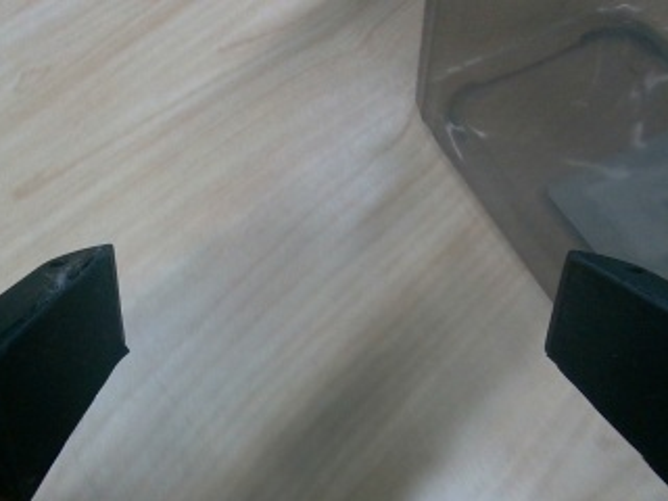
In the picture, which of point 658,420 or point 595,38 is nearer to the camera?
point 658,420

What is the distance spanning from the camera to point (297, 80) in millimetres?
212

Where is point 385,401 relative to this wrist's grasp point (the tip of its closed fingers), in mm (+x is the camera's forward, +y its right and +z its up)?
(45, 18, -46)

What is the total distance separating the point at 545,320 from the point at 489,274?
2.5 centimetres

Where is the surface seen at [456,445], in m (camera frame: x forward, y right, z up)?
(0.153, 0.040, -0.064)

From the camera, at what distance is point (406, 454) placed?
0.497 ft

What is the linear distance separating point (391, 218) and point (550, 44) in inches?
4.65

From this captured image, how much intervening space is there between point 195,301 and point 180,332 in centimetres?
1.3

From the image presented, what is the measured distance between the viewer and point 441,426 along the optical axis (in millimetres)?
155

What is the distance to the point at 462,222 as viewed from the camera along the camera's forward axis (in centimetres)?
18.4

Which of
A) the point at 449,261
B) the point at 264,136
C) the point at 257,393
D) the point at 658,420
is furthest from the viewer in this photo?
the point at 264,136

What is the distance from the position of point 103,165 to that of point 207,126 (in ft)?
0.164

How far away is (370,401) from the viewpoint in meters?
0.157

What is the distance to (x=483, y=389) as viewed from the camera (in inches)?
6.29

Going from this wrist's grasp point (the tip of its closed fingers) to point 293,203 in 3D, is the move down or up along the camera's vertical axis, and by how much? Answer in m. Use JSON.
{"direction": "up", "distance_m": 0.026}

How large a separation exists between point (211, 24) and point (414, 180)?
0.442 ft

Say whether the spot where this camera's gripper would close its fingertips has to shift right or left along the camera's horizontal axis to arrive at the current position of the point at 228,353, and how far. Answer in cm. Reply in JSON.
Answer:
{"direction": "left", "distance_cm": 3.8}

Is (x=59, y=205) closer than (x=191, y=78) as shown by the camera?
Yes

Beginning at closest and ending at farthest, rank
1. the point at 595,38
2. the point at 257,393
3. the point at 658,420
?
the point at 658,420 < the point at 257,393 < the point at 595,38

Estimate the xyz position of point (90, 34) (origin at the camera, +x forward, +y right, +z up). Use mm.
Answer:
(225, -128, 114)

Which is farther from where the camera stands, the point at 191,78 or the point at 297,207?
the point at 191,78

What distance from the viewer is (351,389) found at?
0.521 ft

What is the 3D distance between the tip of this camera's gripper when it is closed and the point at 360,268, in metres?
0.064

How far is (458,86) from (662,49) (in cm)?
9.3

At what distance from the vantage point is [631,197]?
0.188m

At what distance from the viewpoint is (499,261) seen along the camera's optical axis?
0.178 metres

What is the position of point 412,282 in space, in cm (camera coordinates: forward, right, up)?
(17.4, 2.9, -1.2)
